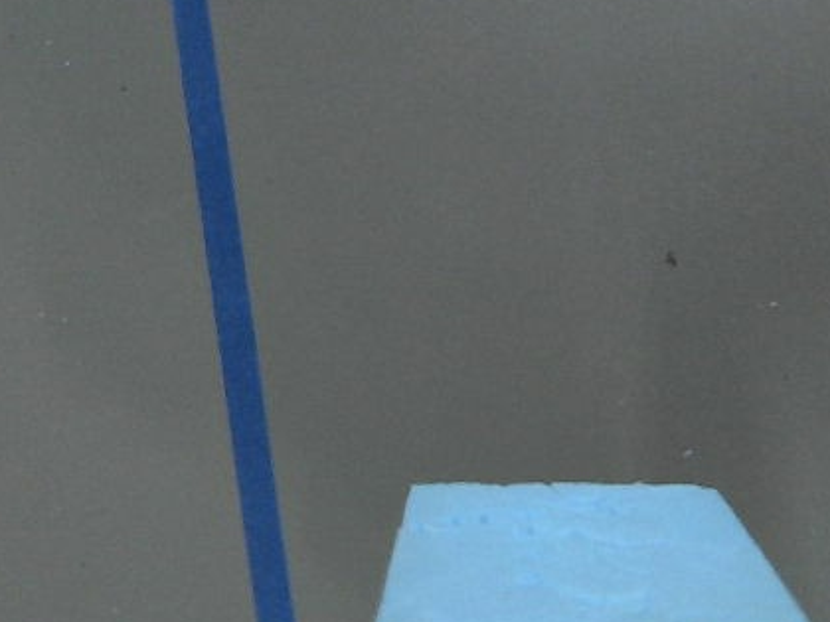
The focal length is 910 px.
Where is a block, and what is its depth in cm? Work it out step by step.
Position in the image: (516, 581)
Edges: (386, 582), (781, 582)
Span in pixels = 781 - 386 = 395 px
True span: about 4.7 cm
Depth = focal length * true span / span in pixels = 910 * 4.7 / 395 = 10.8 cm
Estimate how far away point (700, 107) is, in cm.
22.5
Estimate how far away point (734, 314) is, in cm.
22.2
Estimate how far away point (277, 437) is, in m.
0.24
